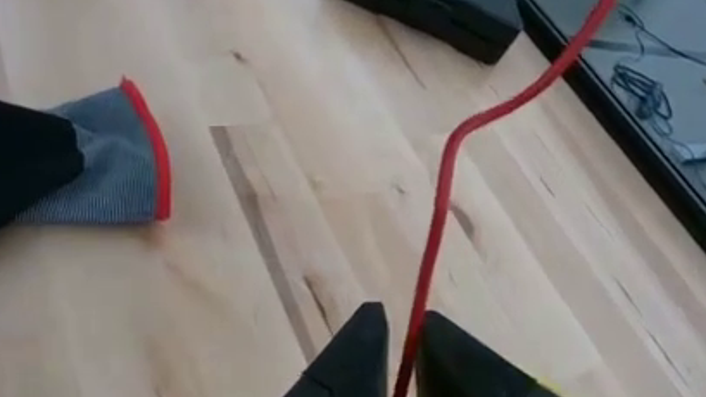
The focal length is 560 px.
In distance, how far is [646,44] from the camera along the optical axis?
9.895ft

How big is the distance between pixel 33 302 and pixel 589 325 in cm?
29.3

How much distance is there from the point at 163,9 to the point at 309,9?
113 mm

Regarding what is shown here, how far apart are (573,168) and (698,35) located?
12.210ft

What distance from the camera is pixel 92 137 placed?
0.832ft

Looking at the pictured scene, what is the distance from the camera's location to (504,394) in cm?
6.9

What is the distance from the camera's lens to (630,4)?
10.857 feet

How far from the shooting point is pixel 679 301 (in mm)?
384

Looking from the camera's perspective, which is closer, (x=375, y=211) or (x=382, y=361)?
(x=382, y=361)

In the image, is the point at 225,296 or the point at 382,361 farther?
the point at 225,296

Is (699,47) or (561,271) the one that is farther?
(699,47)

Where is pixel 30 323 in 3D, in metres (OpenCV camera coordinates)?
(-0.122, 0.047, 0.207)

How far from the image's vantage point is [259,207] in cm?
28.7

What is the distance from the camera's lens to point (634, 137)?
479mm

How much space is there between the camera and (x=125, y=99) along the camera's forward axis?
0.866ft

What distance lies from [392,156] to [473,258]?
8.2cm

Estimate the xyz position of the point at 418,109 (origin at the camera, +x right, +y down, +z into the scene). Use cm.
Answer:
(4.6, -6.2, 39.9)
